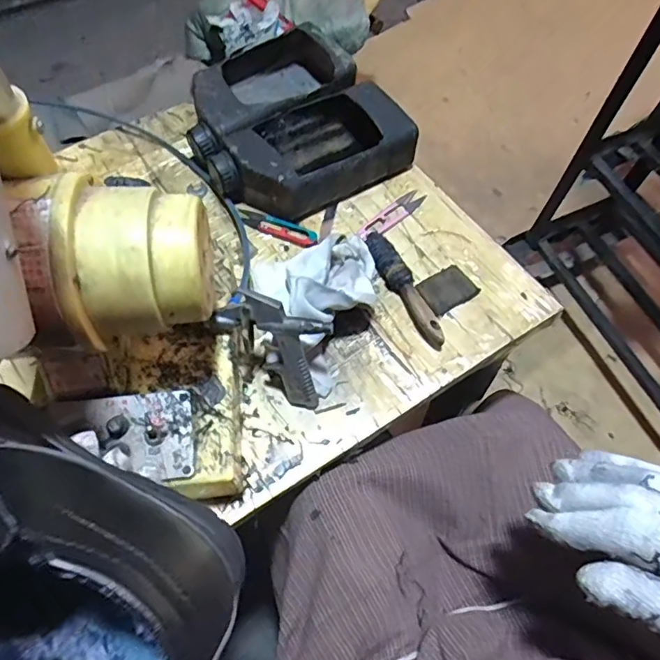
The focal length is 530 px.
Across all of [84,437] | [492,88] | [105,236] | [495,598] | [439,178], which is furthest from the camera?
[492,88]

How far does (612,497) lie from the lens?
321 mm

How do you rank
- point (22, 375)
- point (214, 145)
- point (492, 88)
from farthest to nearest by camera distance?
1. point (492, 88)
2. point (214, 145)
3. point (22, 375)

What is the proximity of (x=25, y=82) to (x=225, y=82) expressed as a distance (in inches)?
44.59

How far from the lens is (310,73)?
0.725m

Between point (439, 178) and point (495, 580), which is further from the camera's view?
point (439, 178)

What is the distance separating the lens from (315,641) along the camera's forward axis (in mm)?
413

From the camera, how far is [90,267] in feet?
1.077

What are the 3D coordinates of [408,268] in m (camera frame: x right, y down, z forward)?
(0.085, -0.067, 0.576)

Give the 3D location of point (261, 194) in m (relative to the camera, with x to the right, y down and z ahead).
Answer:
(-0.075, -0.148, 0.582)

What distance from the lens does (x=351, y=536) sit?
1.462 feet

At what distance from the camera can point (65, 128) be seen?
128.8 cm

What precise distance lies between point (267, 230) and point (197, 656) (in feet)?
1.492

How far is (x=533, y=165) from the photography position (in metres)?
1.362

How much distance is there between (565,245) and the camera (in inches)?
46.02

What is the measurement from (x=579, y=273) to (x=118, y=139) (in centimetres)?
98.5

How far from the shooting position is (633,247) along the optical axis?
3.667ft

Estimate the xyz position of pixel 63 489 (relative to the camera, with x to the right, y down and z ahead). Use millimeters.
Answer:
(-120, 72, 239)

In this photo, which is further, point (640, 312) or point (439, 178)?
point (439, 178)

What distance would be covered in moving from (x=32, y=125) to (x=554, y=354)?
1.021 m

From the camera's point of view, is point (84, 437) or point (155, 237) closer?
point (84, 437)

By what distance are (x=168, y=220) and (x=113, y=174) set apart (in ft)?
1.107

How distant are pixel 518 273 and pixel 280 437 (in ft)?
1.007
